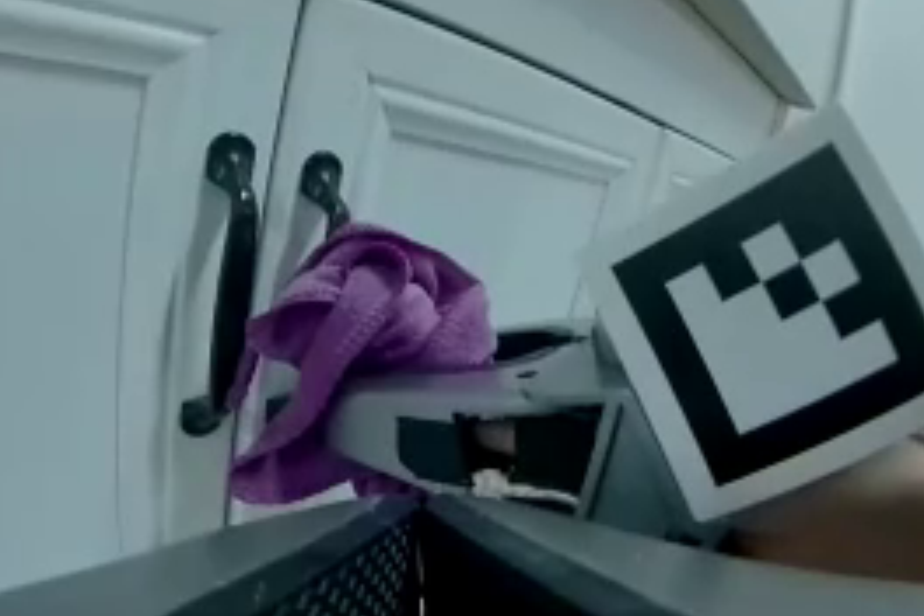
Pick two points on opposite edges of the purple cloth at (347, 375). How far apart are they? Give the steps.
True span ≈ 11.1 cm
Edges: (264, 502), (429, 250)
Span in pixels = √((429 − 264)² + (502 − 250)²) = 301 px
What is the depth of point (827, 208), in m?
0.084
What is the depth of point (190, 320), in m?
0.190
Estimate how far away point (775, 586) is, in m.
0.062
